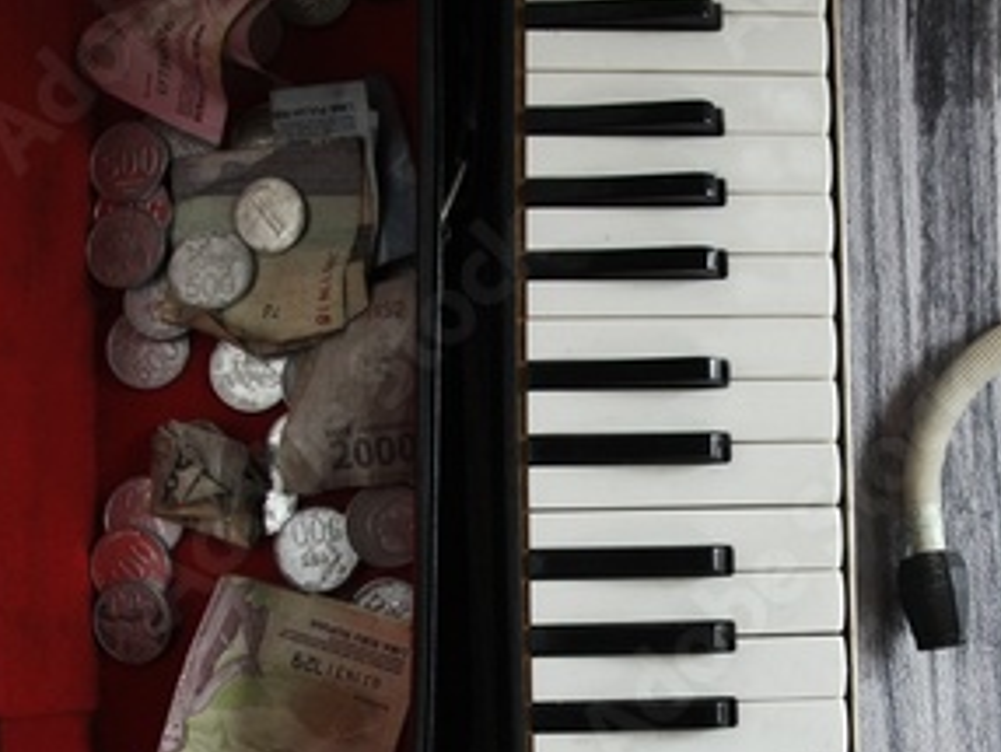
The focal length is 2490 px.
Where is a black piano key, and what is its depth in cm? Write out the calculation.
Position in the image: (631, 564)
Edges: (526, 564), (729, 561)
Span in pixels = √((729 - 526)² + (564 - 561)²) = 203 px
Actual span ≈ 6.0 cm
Depth = focal length × actual span / span in pixels = 2490 × 6.0 / 203 = 73.6 cm
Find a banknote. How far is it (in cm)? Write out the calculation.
Position in the image: (288, 701)
Edges: (176, 687), (404, 715)
Span in pixels = √((404 - 176)² + (715 - 687)²) = 230 px
Actual span ≈ 7.3 cm
Depth = focal length × actual span / span in pixels = 2490 × 7.3 / 230 = 79.0 cm
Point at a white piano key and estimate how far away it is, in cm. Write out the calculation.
Position in the image: (705, 526)
Edges: (530, 526), (841, 540)
Span in pixels = √((841 - 530)² + (540 - 526)²) = 311 px
Actual span ≈ 9.3 cm
Depth = focal length × actual span / span in pixels = 2490 × 9.3 / 311 = 74.5 cm
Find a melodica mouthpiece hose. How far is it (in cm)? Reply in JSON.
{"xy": [950, 631], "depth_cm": 79.3}
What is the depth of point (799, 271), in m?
0.743
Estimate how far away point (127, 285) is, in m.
0.798
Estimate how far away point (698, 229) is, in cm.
74.2
